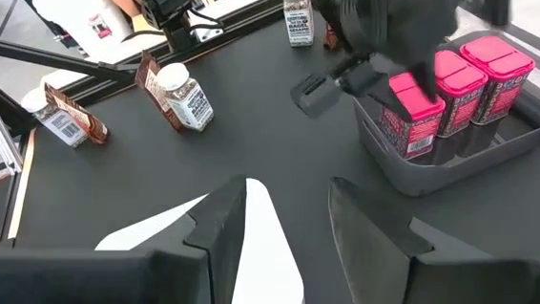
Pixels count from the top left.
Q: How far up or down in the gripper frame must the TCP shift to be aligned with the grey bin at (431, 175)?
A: 9.6 cm down
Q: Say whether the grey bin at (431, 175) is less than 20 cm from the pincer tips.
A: no
